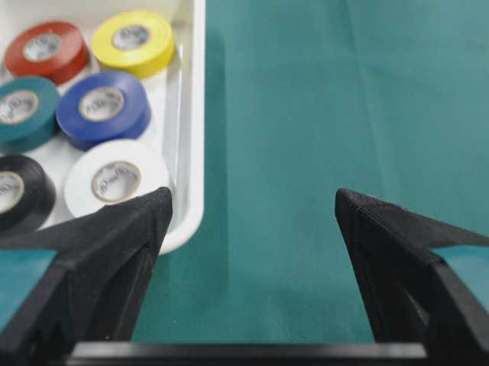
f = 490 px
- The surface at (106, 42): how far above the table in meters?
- ~0.022 metres
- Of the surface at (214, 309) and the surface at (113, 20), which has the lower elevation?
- the surface at (214, 309)
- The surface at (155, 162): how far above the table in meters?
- ~0.018 metres
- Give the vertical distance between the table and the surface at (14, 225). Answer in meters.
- ~0.017 metres
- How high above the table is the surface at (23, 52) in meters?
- ~0.019 metres
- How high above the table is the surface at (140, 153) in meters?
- ~0.019 metres
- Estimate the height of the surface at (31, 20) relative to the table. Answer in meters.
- ~0.017 metres
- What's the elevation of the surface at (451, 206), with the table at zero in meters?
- ~0.000 metres
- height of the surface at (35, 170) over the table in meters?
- ~0.017 metres
